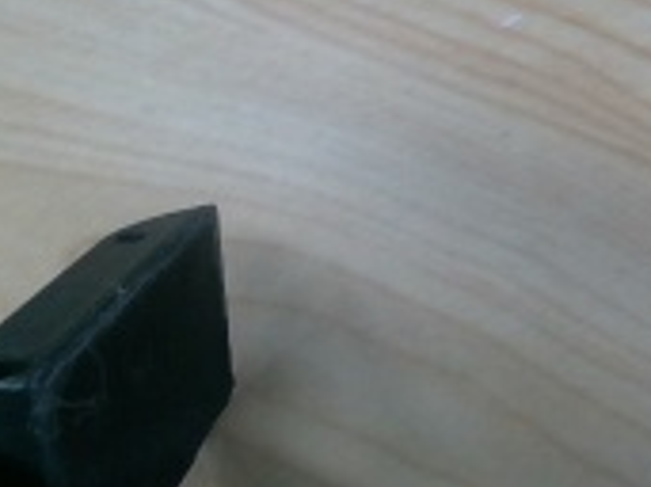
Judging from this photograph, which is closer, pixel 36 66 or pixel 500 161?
pixel 500 161

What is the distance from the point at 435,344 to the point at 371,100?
3.9 cm

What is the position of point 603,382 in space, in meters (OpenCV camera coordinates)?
(0.033, 0.017, 0.096)

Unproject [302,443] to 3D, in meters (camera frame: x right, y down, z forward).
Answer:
(-0.002, 0.024, 0.100)

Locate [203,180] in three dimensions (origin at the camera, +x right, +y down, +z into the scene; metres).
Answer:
(-0.016, -0.009, 0.121)

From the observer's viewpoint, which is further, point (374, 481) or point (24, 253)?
point (24, 253)

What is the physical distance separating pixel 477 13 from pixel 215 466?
7.6cm

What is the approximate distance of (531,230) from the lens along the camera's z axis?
107 mm

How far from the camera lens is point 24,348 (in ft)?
0.222

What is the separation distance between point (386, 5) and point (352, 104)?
2.0 centimetres

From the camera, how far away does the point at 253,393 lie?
0.104 meters

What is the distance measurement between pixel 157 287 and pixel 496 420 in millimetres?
43

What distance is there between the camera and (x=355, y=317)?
10.6cm

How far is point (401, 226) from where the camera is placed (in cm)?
11.1

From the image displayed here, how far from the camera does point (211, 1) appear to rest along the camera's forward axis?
0.137 metres

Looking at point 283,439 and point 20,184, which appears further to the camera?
point 20,184

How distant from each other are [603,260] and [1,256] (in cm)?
8.1

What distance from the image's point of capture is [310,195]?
0.116 m

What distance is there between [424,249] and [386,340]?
1.3cm

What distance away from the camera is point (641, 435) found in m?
0.092

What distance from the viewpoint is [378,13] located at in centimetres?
12.9
